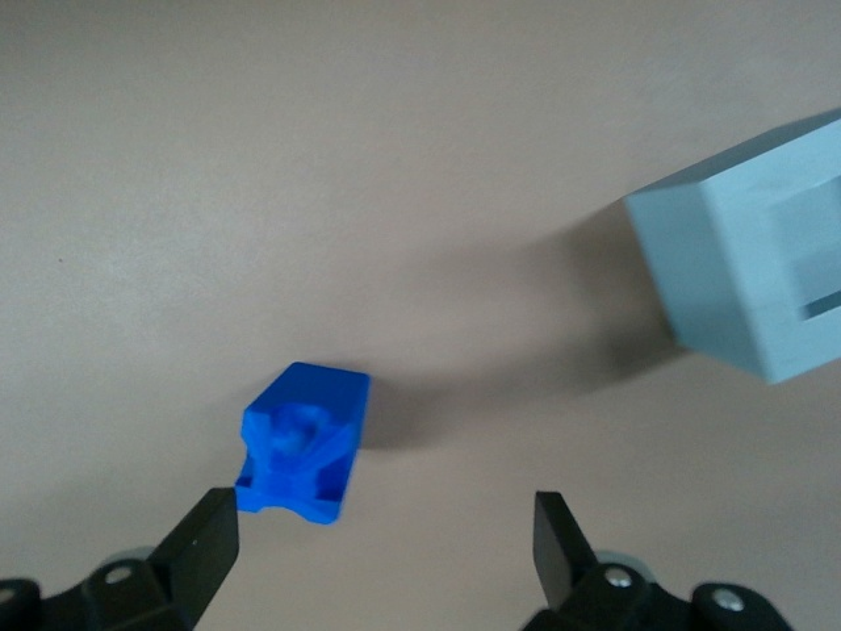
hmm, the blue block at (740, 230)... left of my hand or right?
Right.

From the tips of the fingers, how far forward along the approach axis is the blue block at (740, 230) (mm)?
55 mm.

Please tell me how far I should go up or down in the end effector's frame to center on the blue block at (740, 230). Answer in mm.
81 mm up.

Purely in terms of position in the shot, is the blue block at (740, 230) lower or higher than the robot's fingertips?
Higher.

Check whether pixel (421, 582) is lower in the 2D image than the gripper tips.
Yes.

